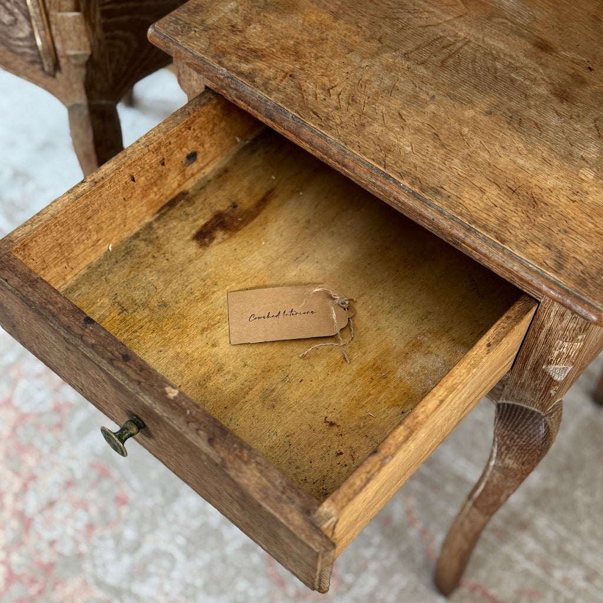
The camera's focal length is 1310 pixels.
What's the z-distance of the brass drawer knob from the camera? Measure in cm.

84.3 cm

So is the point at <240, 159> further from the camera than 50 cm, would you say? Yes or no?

Yes

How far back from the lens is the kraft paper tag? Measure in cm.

94.8 cm

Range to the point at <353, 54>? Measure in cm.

94.4 cm

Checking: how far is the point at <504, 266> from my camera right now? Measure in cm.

84.0 cm

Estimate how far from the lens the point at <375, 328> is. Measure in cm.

94.6 cm

